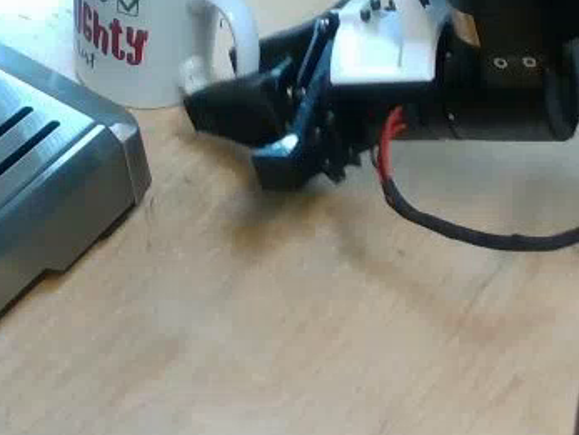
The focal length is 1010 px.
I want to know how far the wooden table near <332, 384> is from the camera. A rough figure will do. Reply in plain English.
Its depth is about 0.46 meters.
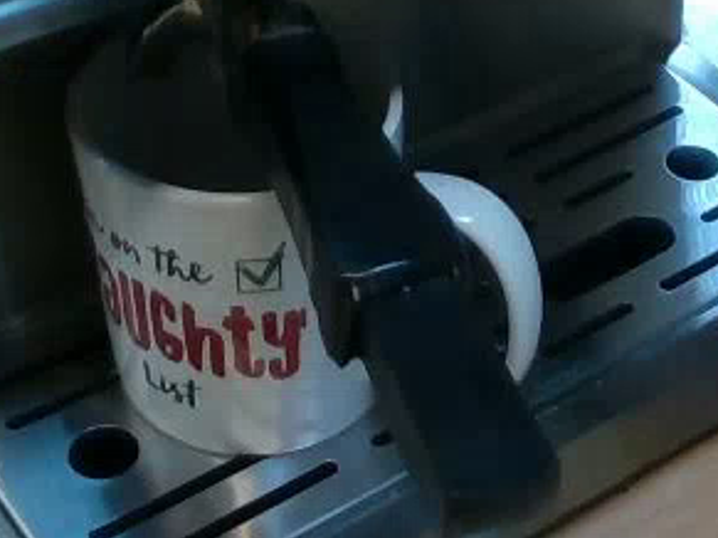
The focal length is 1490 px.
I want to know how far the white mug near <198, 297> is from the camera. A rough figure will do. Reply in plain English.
Its depth is about 0.37 meters.
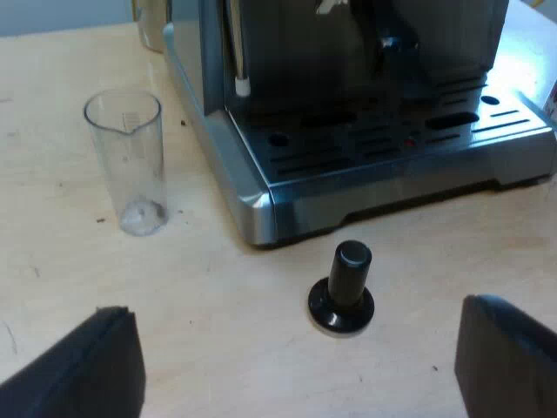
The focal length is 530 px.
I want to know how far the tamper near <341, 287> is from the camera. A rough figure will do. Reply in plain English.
Its depth is about 0.36 meters.
